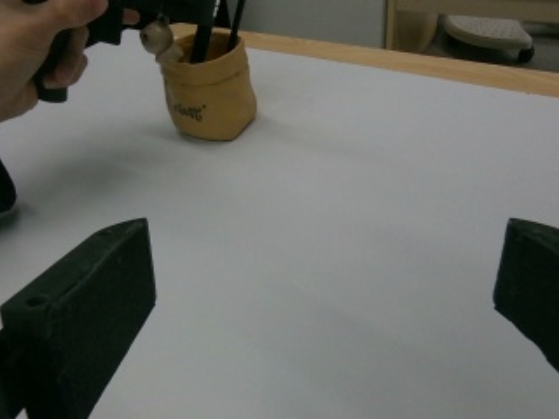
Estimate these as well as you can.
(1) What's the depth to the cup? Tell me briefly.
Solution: Somewhere near 0.323 m.
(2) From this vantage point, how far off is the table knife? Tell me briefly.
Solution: I can't tell, because I don't see any table knife.
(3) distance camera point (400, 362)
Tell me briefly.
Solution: Point (400, 362) sits about 0.190 m away.
